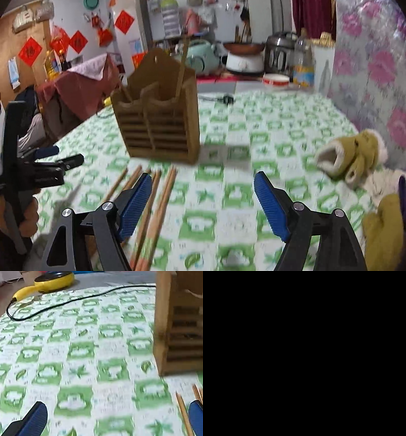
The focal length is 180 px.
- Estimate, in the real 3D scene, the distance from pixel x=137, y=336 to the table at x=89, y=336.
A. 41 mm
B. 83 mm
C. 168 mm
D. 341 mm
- B. 83 mm
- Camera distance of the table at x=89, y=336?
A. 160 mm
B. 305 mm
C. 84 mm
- B. 305 mm
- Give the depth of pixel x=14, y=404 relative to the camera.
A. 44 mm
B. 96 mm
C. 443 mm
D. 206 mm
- D. 206 mm
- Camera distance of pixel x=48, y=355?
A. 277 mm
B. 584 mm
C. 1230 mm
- A. 277 mm
